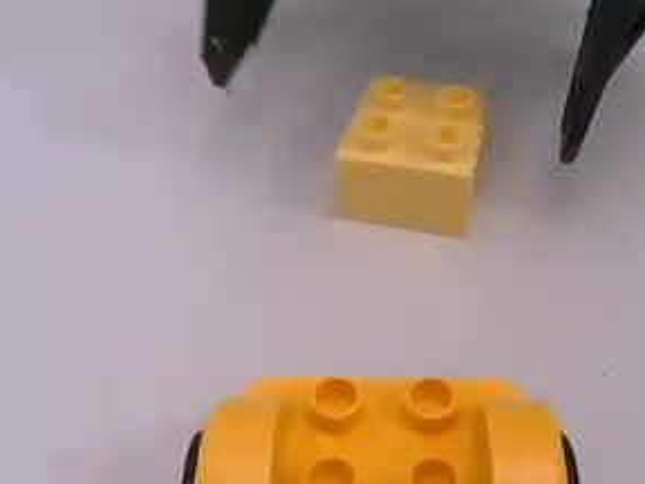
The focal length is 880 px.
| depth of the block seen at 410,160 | 20 centimeters |
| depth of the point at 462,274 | 20 centimeters |
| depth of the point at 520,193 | 22 centimeters |
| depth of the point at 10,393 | 18 centimeters |
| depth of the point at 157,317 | 20 centimeters |
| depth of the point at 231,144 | 24 centimeters |
